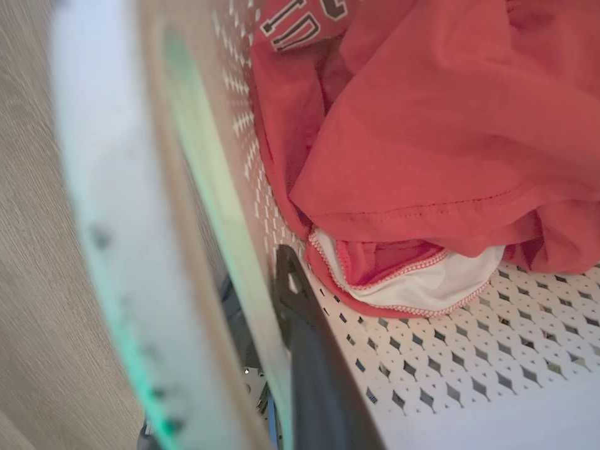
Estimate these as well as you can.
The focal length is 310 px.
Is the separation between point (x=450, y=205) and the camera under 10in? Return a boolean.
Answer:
true
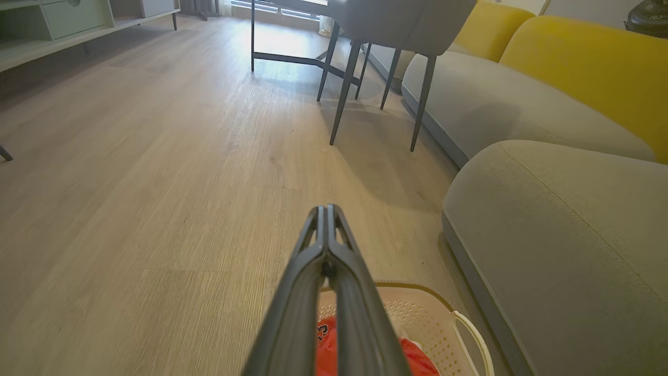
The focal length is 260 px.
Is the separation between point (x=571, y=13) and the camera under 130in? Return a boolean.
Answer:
true
